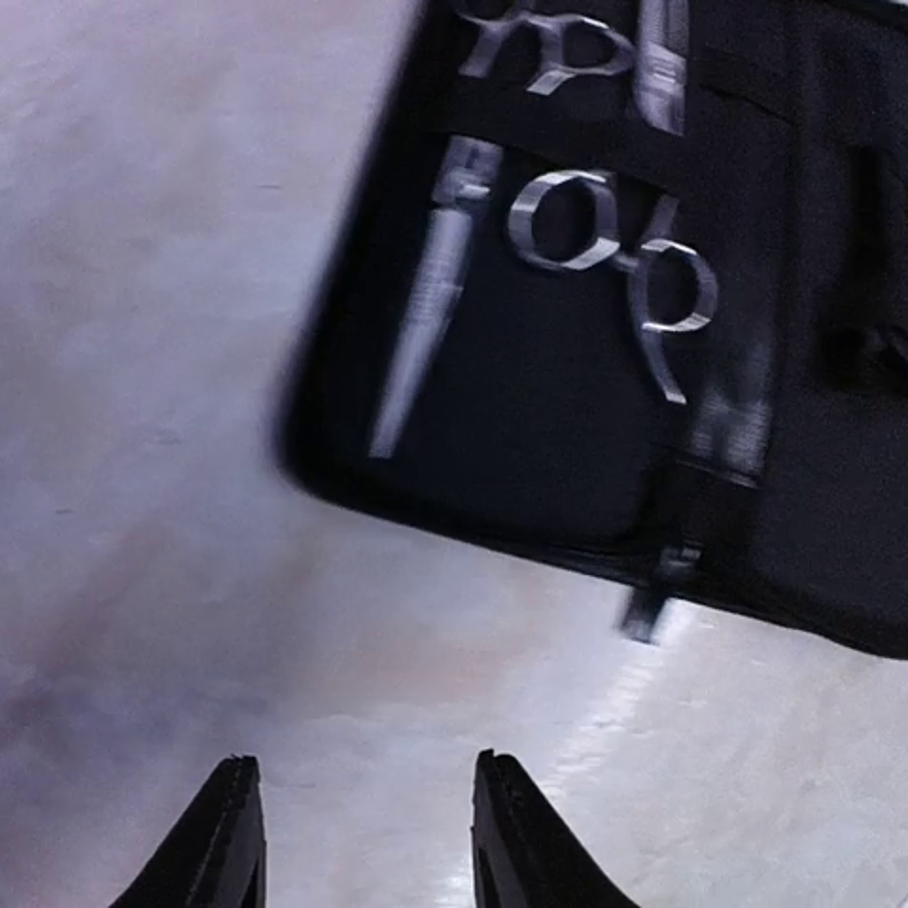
The side of the image the black case at pixel column 793, row 500 must move toward to reach the plain scissors at pixel column 604, row 246 is the left.
For the black case at pixel column 793, row 500 versus the plain scissors at pixel column 604, row 246 in the camera frame, the vertical direction is down.
